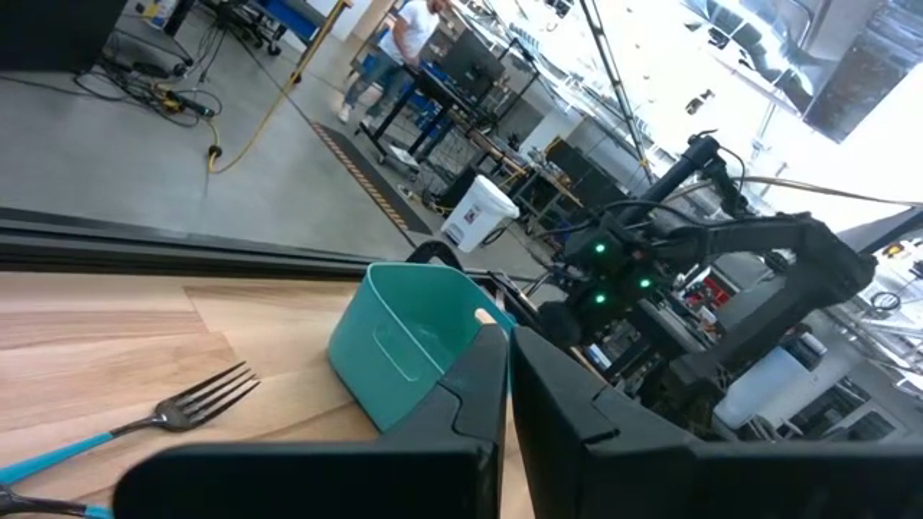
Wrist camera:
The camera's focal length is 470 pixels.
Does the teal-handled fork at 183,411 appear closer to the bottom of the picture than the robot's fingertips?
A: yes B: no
A
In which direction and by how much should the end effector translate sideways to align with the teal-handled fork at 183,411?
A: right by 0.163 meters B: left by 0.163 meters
B
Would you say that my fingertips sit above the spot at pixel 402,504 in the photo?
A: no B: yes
B
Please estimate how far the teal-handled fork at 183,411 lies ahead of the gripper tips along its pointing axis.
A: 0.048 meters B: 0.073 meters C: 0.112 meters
C
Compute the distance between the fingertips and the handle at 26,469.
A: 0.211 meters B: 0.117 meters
A
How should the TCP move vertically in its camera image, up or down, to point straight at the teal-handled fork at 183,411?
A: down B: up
A
